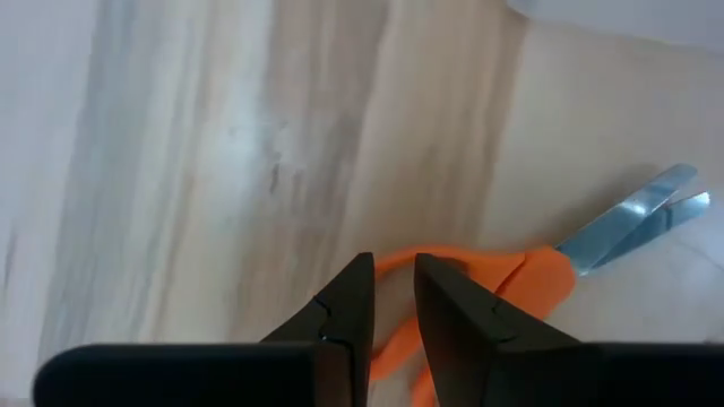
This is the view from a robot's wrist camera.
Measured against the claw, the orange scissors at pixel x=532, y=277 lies right.
